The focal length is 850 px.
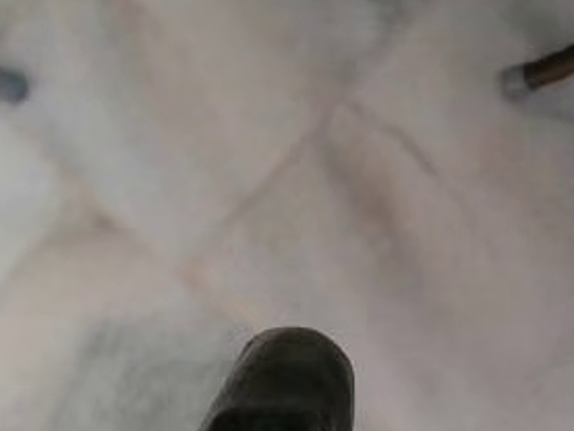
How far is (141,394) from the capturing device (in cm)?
71.1

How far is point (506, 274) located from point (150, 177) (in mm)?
314

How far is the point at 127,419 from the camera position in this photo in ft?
2.326

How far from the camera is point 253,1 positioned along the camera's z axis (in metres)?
0.786

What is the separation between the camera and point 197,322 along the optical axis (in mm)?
715

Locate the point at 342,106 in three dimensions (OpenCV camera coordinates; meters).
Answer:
(0.049, -0.090, 0.734)

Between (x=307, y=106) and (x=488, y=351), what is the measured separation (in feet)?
0.847

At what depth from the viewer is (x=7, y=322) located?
0.757 meters

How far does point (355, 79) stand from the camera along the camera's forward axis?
73.7 centimetres

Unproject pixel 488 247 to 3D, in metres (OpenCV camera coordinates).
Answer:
(0.163, 0.026, 0.672)

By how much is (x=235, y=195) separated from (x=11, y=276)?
204 millimetres

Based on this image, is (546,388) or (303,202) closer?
(546,388)

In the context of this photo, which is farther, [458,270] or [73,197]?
[73,197]

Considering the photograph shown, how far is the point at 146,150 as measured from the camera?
2.521 ft

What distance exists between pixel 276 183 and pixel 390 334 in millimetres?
161

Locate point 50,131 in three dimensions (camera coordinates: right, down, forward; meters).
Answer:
(-0.202, -0.070, 0.802)

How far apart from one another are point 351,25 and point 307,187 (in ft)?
0.484

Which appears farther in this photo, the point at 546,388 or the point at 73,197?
the point at 73,197

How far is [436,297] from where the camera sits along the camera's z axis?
67.2cm

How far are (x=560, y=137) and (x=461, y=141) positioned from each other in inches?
3.24

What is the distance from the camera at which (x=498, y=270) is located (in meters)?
0.666
